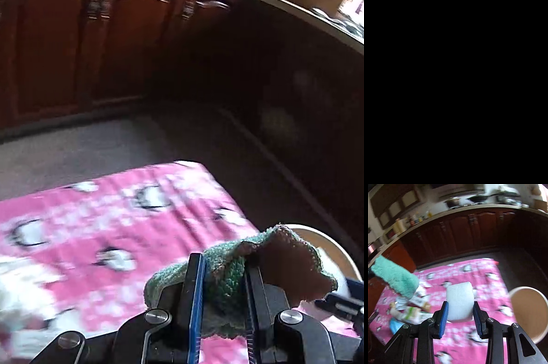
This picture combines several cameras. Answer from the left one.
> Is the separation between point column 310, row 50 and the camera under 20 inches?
no
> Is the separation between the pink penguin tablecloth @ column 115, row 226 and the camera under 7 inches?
no
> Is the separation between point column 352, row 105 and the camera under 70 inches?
yes
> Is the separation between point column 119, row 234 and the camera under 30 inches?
yes
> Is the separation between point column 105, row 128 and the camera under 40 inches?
no
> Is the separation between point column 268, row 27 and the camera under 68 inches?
yes
